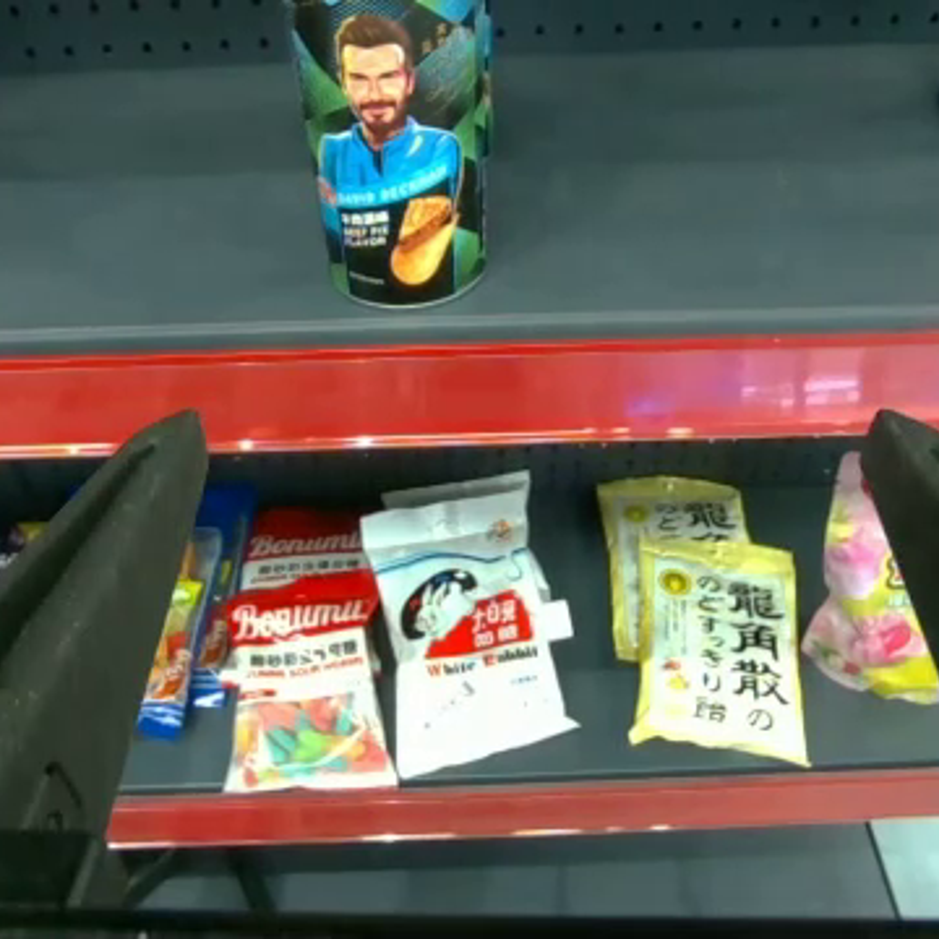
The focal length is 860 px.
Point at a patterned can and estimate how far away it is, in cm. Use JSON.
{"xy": [389, 53], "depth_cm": 27.3}
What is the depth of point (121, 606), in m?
0.096
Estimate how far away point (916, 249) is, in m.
0.373
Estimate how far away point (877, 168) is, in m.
0.428
